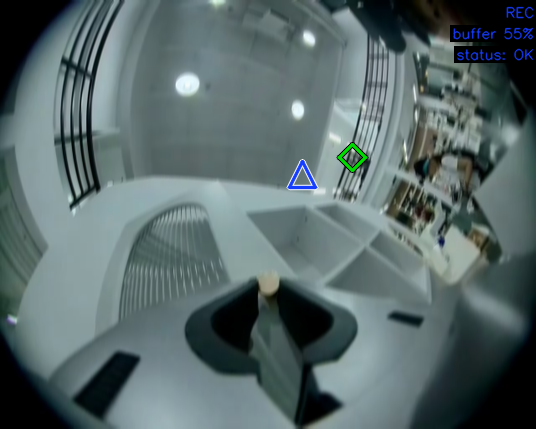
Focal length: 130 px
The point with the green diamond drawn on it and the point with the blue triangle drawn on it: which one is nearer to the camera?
the point with the green diamond drawn on it

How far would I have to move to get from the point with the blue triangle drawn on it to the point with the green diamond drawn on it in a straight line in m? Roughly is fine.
2.4 m

